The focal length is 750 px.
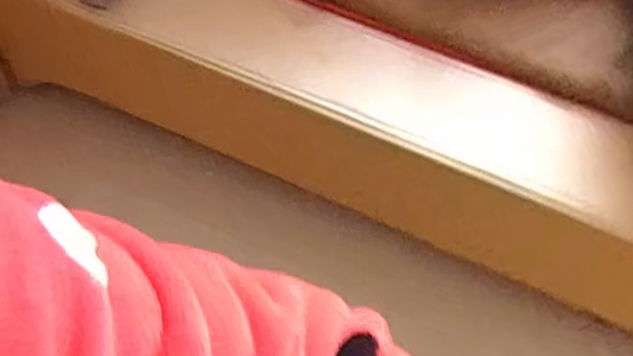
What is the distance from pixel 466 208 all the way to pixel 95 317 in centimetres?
133.6

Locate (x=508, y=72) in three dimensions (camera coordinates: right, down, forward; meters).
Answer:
(0.327, -0.180, 1.321)

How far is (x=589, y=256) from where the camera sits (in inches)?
58.65

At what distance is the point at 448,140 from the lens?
1.389 metres

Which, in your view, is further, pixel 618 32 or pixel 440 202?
pixel 440 202

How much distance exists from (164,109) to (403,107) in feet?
1.548

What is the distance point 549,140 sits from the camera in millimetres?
1346

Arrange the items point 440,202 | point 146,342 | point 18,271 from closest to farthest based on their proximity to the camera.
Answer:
1. point 18,271
2. point 146,342
3. point 440,202

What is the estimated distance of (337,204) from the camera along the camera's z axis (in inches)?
61.33

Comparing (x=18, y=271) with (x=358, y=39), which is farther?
(x=358, y=39)

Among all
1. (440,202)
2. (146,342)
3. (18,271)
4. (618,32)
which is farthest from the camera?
(440,202)

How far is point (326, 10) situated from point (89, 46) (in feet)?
1.470

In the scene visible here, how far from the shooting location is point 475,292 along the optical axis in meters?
1.613

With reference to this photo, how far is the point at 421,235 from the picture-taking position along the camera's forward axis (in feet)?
5.121

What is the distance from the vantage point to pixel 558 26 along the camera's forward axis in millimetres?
1282

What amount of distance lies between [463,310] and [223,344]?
1.450 metres

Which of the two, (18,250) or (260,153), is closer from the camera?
(18,250)

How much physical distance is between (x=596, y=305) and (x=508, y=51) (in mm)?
570

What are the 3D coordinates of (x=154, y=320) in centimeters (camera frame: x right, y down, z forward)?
(-4.9, 4.4, 22.9)

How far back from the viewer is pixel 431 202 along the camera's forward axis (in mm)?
1509

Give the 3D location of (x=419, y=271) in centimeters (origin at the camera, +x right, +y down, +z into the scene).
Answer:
(21.4, 19.4, 161.4)

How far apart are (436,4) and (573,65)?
244 millimetres

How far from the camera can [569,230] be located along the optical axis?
1.469 metres
